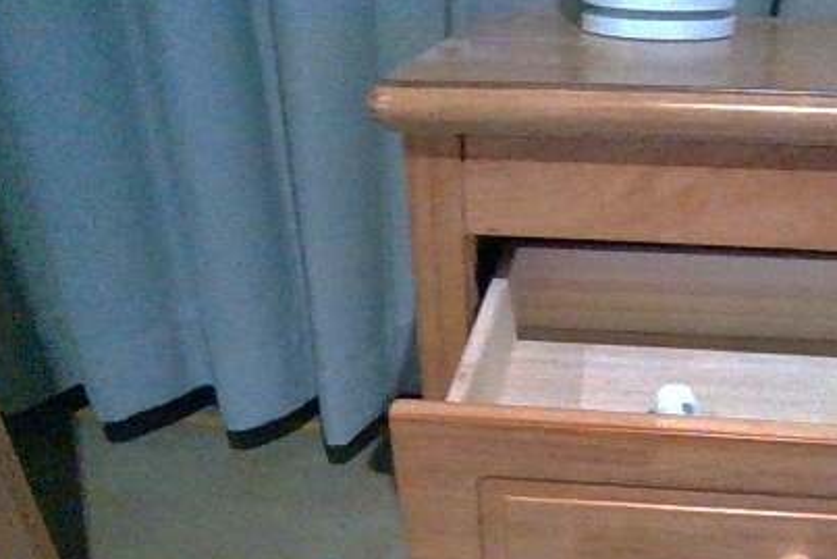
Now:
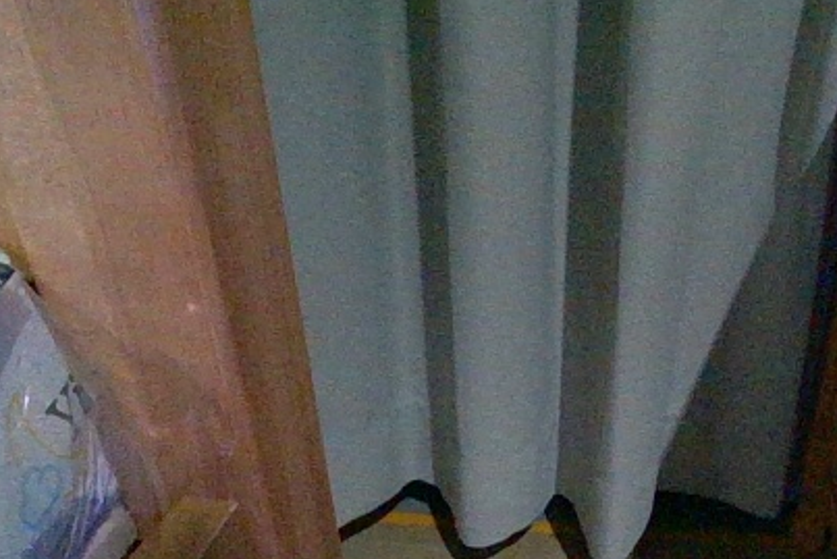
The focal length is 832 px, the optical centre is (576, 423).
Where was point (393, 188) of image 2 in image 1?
hidden
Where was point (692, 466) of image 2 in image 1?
hidden
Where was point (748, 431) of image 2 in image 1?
hidden
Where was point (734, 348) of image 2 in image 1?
hidden
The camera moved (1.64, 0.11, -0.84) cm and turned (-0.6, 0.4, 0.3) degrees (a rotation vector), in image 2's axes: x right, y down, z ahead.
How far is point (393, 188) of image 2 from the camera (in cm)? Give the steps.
Match in image 1: hidden, so can't triangulate
Estimated depth ≈ 69.5 cm
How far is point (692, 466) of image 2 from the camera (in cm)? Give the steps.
Match in image 1: hidden, so can't triangulate
Estimated depth ≈ 88.0 cm
